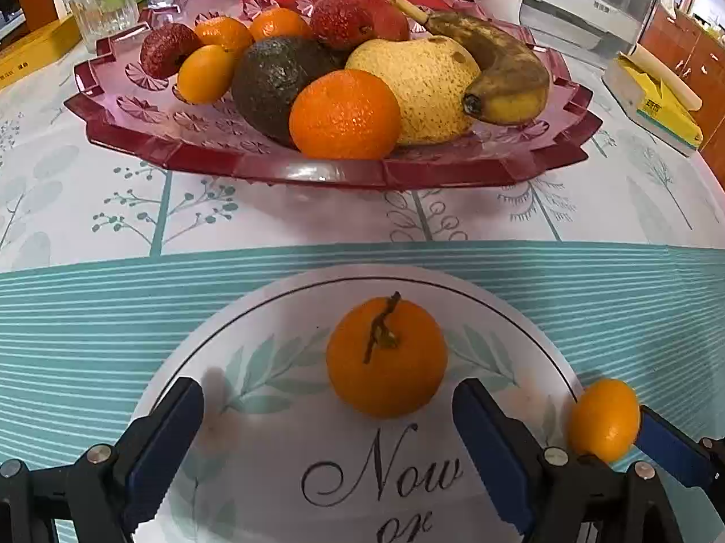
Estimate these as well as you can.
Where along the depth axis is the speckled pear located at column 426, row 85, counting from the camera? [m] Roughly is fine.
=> 0.13 m
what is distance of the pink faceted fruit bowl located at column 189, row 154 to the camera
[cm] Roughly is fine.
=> 8 cm
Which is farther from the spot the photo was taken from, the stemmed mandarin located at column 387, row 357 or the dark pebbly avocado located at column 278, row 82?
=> The dark pebbly avocado
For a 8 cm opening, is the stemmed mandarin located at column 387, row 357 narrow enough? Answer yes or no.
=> Yes
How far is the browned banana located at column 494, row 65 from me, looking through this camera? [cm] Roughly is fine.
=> 12 cm
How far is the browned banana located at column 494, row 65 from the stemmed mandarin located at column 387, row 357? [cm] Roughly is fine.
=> 14 cm
